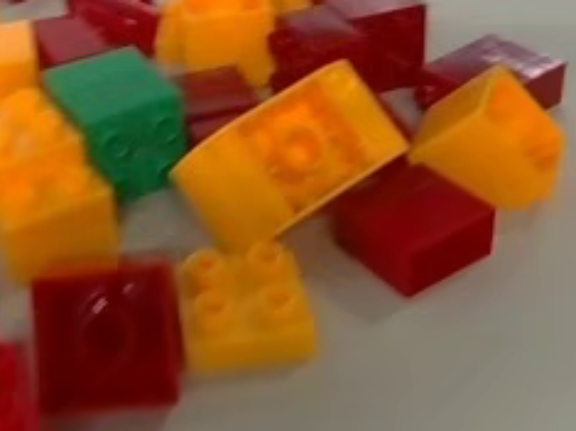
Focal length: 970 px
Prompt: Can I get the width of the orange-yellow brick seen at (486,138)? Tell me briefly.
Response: In reality, the orange-yellow brick seen at (486,138) is 37 millimetres wide.

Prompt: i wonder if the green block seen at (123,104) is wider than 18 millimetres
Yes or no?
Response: Yes

